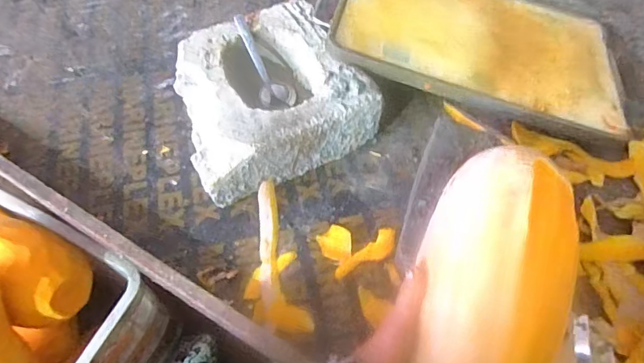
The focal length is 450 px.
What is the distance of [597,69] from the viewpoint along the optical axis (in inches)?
27.94

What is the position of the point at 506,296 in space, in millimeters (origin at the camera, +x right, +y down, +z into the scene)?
(159, 99, 397)

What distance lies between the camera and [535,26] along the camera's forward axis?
757 millimetres

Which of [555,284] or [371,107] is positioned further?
[371,107]

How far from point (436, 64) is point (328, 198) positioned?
0.802ft

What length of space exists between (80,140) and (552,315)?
664 mm

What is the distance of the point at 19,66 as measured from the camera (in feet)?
2.544

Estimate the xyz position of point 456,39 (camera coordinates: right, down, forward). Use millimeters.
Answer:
(205, -217, 690)

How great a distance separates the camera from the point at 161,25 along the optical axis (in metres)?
0.819

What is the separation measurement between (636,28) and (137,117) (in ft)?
2.916

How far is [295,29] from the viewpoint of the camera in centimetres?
66.3

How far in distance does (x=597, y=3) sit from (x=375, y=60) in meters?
0.535

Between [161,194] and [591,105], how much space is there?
2.045 ft

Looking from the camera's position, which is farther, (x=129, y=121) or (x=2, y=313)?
(x=129, y=121)

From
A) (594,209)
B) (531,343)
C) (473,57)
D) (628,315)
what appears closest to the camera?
(531,343)

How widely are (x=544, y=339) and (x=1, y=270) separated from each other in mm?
619

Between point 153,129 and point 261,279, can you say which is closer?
point 261,279

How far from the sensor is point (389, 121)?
708 millimetres

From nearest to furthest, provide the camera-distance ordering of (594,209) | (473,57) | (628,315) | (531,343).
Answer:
(531,343)
(628,315)
(594,209)
(473,57)

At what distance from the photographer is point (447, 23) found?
70.9 cm

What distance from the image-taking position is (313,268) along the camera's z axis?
22.72 inches

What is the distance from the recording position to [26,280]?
57.9 centimetres

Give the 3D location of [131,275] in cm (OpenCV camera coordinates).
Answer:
(-26.5, 12.9, 62.3)
